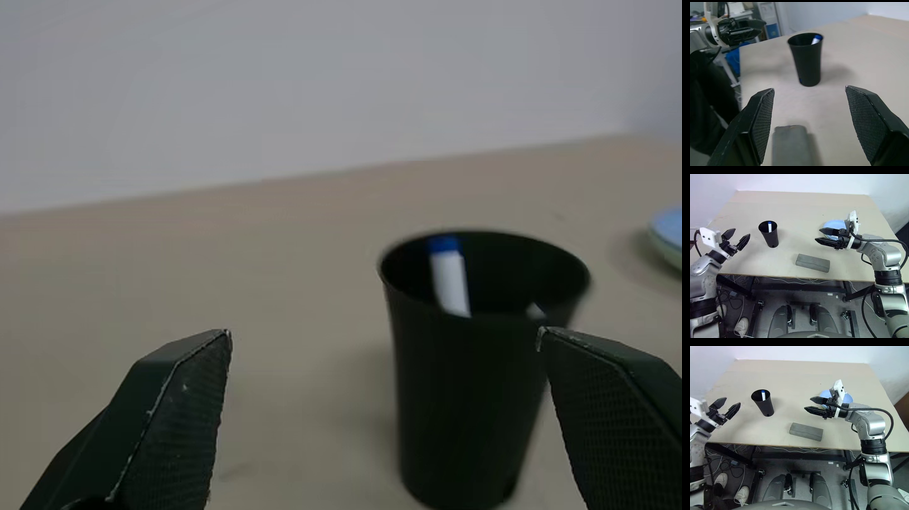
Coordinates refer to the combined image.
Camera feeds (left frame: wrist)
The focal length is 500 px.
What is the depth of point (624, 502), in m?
0.073
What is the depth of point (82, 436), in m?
0.064
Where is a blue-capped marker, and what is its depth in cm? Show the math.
Location: (448, 273)
Opposite edges: (432, 279), (466, 274)
Size in the image = √((466 - 432)² + (279 - 274)²) = 34 px
True size ≈ 1.5 cm
Depth = focal length × true size / size in the image = 500 × 1.5 / 34 = 22.1 cm
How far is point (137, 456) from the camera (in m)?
0.061
